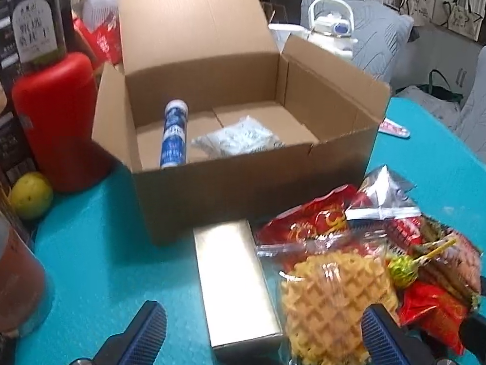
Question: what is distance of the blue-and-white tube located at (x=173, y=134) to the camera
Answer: 33.1 cm.

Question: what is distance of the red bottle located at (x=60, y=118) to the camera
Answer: 24.4 cm.

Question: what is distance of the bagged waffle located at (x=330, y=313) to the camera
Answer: 18.7 cm.

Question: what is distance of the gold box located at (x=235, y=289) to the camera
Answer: 19.2 cm.

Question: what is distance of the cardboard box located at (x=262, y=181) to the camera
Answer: 24.9 cm.

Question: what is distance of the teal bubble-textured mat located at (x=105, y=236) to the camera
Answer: 27.0 cm.

